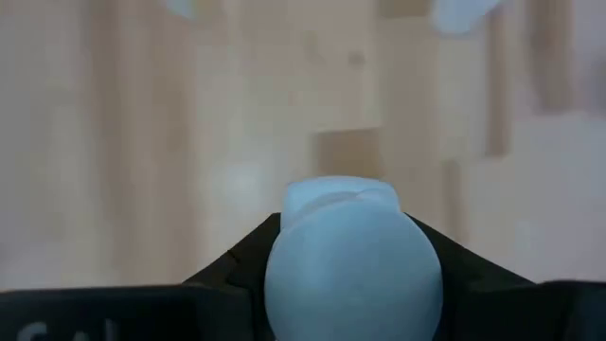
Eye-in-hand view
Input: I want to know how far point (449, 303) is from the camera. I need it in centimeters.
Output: 6.5 centimeters
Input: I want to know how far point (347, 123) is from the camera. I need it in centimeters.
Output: 21.9 centimeters
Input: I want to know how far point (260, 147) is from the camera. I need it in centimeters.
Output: 22.4 centimeters
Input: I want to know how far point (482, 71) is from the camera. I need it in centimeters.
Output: 21.1 centimeters
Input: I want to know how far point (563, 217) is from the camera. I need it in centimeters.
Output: 21.4 centimeters
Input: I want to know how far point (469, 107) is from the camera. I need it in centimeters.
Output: 21.3 centimeters
